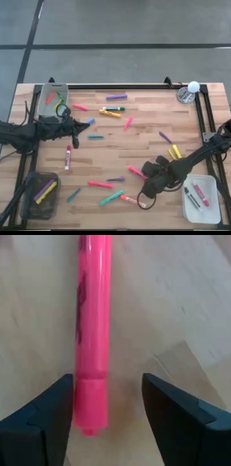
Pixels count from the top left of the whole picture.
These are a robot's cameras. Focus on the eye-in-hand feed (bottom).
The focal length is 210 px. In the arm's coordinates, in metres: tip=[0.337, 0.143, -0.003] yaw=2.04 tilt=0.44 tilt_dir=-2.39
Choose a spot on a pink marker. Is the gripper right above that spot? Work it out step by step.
Pink marker: pixel (93, 331)
Where the gripper would land: (112, 382)
Offset right in the picture ≈ -0.009 m
Offset up in the picture ≈ 0.027 m
Picture right, in the arm's axes = (cos(yaw), sin(yaw)) = (cos(2.04), sin(2.04)) = (-0.452, 0.892)
Picture up, in the arm's axes = (-sin(yaw), cos(yaw)) = (-0.892, -0.452)
Move = offset right × picture right + offset up × picture up = -0.009 × (-0.452, 0.892) + 0.027 × (-0.892, -0.452) = (-0.020, -0.020) m
New position = tip + move = (0.337, 0.143) + (-0.020, -0.020) = (0.317, 0.123) m
Length of the move = √((-0.020)² + (-0.020)²) = 0.028 m
Lined up (within 0.02 m)? 0.028 ≥ 0.02, so no
